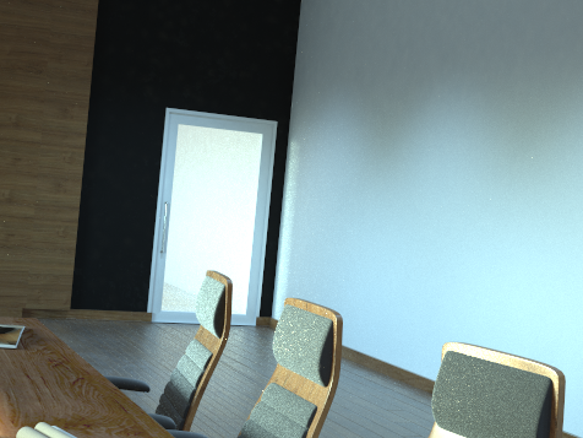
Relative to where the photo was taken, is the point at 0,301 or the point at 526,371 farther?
the point at 0,301

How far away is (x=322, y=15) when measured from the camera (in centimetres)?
1090

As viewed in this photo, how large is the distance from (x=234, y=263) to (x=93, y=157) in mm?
1824

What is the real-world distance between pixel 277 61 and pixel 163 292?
2669 millimetres

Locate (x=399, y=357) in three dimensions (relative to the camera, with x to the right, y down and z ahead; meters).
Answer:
(0.89, 1.13, 8.85)

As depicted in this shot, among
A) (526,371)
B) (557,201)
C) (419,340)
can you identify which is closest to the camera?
(526,371)

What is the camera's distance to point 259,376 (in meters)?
8.43

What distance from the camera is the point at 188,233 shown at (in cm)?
1118

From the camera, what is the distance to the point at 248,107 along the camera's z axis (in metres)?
11.3

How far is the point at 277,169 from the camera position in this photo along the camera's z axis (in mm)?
11471

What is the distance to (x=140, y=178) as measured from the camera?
10929 millimetres

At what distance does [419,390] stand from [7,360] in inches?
204

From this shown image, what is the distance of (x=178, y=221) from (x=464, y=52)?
4007 mm

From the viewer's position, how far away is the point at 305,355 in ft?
9.96

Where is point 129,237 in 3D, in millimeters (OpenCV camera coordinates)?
(-1610, 182, 10919)

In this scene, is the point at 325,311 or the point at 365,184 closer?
the point at 325,311

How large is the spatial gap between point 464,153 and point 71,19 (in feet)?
14.3

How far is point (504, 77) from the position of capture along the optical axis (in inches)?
304

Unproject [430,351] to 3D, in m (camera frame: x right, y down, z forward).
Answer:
(1.08, 1.03, 8.40)

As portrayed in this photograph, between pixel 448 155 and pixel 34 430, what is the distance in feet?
20.3

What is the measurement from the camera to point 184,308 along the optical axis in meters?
11.2

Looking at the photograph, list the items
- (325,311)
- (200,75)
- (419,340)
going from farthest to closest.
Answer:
(200,75)
(419,340)
(325,311)
